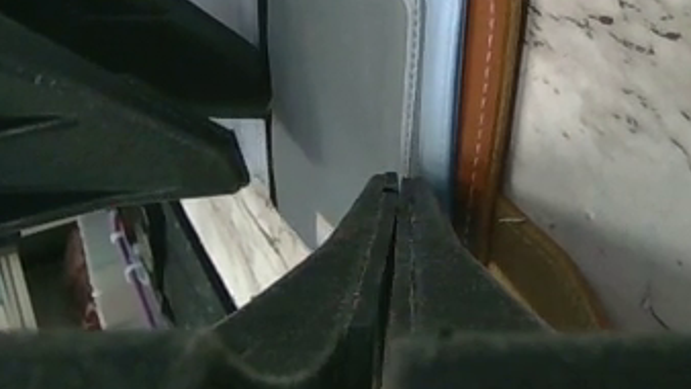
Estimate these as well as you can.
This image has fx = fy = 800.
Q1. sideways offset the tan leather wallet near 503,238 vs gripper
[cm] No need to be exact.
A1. Right by 2 cm

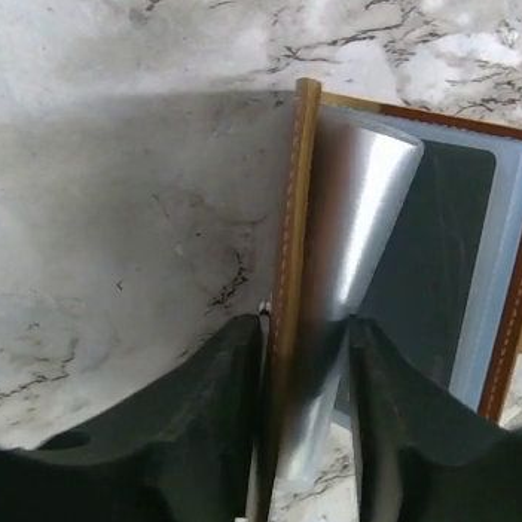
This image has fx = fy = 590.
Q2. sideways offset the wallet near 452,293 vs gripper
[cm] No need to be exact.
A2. Right by 4 cm

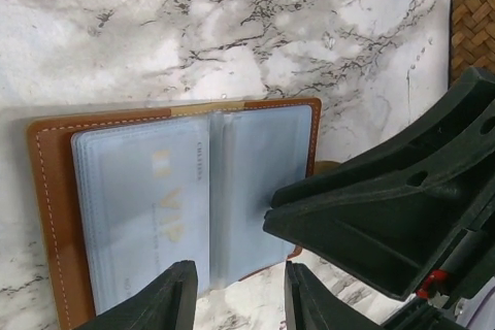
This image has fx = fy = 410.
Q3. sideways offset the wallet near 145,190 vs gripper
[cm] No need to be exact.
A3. Left by 4 cm

